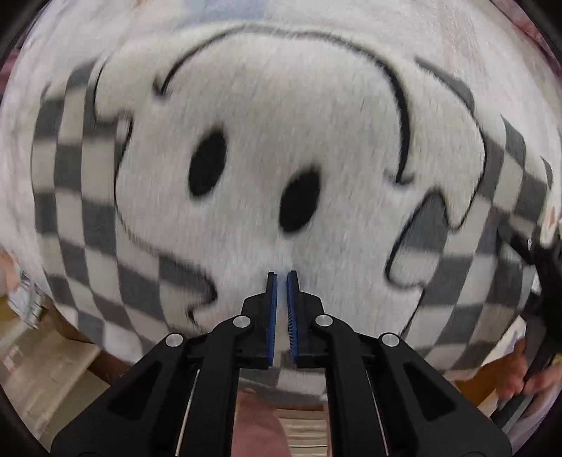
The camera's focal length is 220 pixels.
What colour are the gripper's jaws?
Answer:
The gripper's jaws are black.
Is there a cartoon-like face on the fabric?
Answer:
Yes, there is.
Looking at this photo, is the grey-and-white checkered knit sweater at x=266, y=168 farther from the camera than pixel x=341, y=310?
Answer:
no
Between pixel x=138, y=68 and pixel x=279, y=140, what's the distance? Reply in plain English.
Answer:
Roughly 112 millimeters in a straight line.
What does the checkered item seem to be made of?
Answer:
It seems to be made of soft, fuzzy knitted fabric.
In three-dimensional space, how far apart are pixel x=272, y=225 and the grey-and-white checkered knit sweater at x=266, y=168? Reply in plain English.
Answer:
Roughly 32 millimeters in a straight line.
Checking: how far is pixel x=176, y=166 from pixel x=397, y=273? Reply in plain English.
Answer:
Best guess: 156 millimeters.
